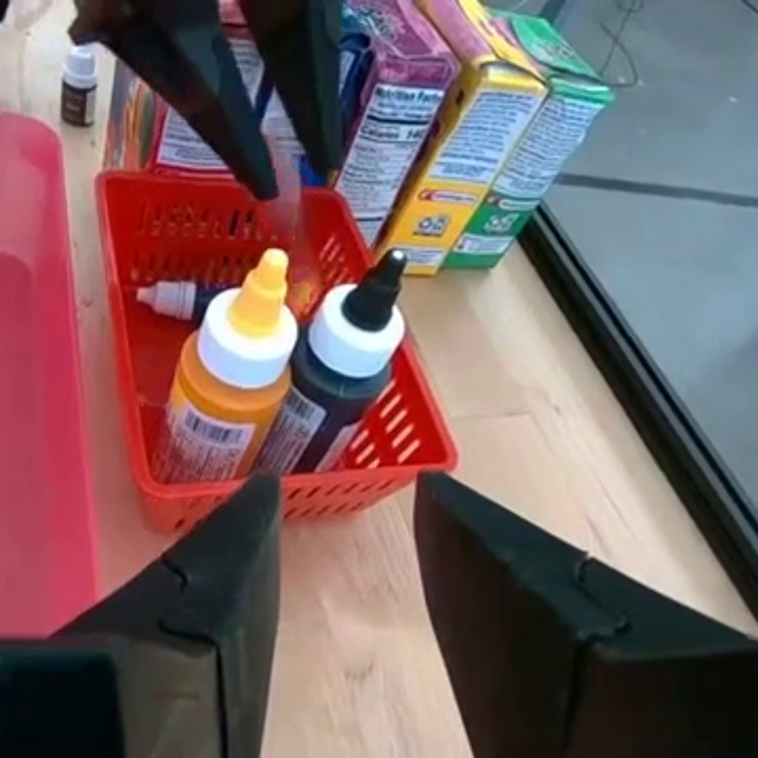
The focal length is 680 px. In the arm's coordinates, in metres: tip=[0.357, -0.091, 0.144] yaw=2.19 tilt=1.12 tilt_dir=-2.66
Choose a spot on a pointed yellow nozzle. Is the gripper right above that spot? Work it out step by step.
Pointed yellow nozzle: pixel (262, 297)
Where the gripper would land: (194, 744)
Gap right in the picture: about -0.008 m (as if seen from straight overhead; perspective puts the point's pixel right of the landing spot)
Gap up in the picture: about 0.084 m
Picture right, in the arm's axes = (cos(yaw), sin(yaw)) = (cos(2.19), sin(2.19)) = (-0.580, 0.814)
Picture up, in the arm's axes = (-sin(yaw), cos(yaw)) = (-0.814, -0.580)
Move = gap right * picture right + gap up * picture up = -0.008 * (-0.580, 0.814) + 0.084 * (-0.814, -0.580) = (-0.064, -0.055) m
Target = tip + move = (0.357, -0.091) + (-0.064, -0.055) = (0.293, -0.146) m
Length of the move = sqrt((-0.064)^2 + (-0.055)^2) = 0.084 m
Lined up (within 0.02 m)? 0.084 >= 0.02, so no
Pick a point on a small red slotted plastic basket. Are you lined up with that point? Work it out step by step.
Small red slotted plastic basket: pixel (386, 447)
Where the gripper would land: (194, 744)
Gap right in the picture: about 0.062 m
Gap up in the picture: about 0.103 m
Picture right, in the arm's axes = (cos(yaw), sin(yaw)) = (cos(2.19), sin(2.19)) = (-0.580, 0.814)
Picture up, in the arm's axes = (-sin(yaw), cos(yaw)) = (-0.814, -0.580)
Move = gap right * picture right + gap up * picture up = 0.062 * (-0.580, 0.814) + 0.103 * (-0.814, -0.580) = (-0.120, -0.009) m
Target = tip + move = (0.357, -0.091) + (-0.120, -0.009) = (0.237, -0.100) m
Length of the move = sqrt((-0.120)^2 + (-0.009)^2) = 0.120 m
Lined up (within 0.02 m)? 0.120 >= 0.02, so no
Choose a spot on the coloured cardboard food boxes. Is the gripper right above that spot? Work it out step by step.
Coloured cardboard food boxes: pixel (466, 116)
Where the gripper would land: (194, 744)
Gap right in the picture: about 0.083 m
Gap up in the picture: about 0.234 m
Picture right, in the arm's axes = (cos(yaw), sin(yaw)) = (cos(2.19), sin(2.19)) = (-0.580, 0.814)
Picture up, in the arm's axes = (-sin(yaw), cos(yaw)) = (-0.814, -0.580)
Move = gap right * picture right + gap up * picture up = 0.083 * (-0.580, 0.814) + 0.234 * (-0.814, -0.580) = (-0.239, -0.068) m
Target = tip + move = (0.357, -0.091) + (-0.239, -0.068) = (0.118, -0.159) m
Length of the move = sqrt((-0.239)^2 + (-0.068)^2) = 0.248 m
Lined up (within 0.02 m)? 0.248 >= 0.02, so no
